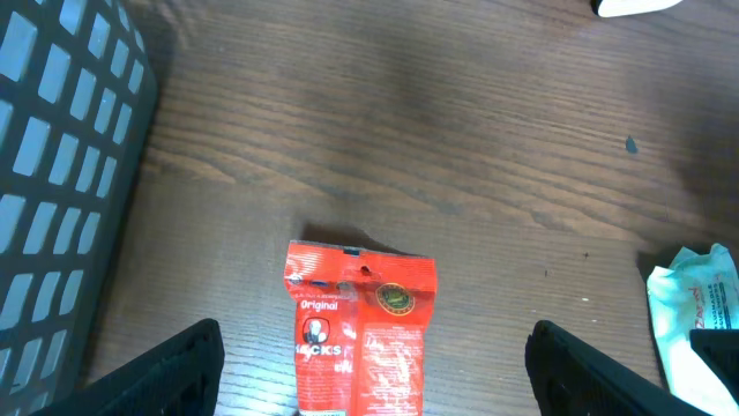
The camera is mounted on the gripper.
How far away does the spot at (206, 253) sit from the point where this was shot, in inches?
It's about 11.2 inches away.
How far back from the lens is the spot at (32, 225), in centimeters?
Approximately 18.0 centimeters.
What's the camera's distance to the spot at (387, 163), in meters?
0.306 meters from the camera.
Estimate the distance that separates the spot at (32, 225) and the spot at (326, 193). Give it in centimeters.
approx 17.6 centimeters
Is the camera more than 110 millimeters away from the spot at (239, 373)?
yes
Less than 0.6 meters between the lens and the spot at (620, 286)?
yes
